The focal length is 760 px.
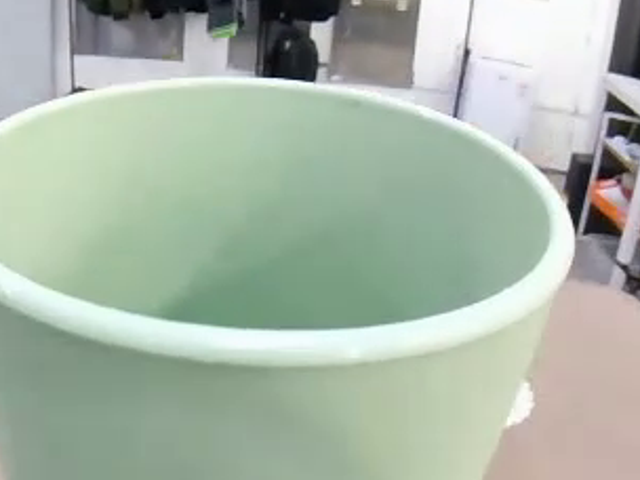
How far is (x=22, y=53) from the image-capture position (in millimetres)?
3825

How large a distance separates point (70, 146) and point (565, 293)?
668 mm

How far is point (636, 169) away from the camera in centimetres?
276.2

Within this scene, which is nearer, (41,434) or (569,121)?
(41,434)

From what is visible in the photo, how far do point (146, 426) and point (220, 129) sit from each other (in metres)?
0.074

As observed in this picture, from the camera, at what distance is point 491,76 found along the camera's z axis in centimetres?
374.8

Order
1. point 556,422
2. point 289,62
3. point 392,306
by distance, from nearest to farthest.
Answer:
point 392,306
point 556,422
point 289,62

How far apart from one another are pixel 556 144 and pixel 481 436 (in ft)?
13.658

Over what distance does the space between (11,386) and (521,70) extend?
3919mm

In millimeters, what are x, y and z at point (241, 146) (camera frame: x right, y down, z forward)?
(-14, -17, 137)

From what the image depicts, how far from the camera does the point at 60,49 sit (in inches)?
150.76

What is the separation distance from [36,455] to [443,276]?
0.072 m

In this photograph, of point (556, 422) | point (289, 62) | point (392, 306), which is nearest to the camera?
point (392, 306)

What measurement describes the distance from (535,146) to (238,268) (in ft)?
13.403

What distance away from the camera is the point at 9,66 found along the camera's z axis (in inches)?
151.68

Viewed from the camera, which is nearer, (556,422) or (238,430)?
(238,430)

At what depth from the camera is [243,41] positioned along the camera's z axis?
3845 millimetres

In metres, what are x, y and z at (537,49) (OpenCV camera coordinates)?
(1.141, -1.003, 3.818)

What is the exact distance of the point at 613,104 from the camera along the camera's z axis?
3.230 meters

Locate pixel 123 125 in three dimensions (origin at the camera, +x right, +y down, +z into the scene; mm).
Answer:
(-33, -20, 127)

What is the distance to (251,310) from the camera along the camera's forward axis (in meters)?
0.148

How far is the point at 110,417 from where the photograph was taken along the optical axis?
0.072m

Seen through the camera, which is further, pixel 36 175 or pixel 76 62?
pixel 76 62
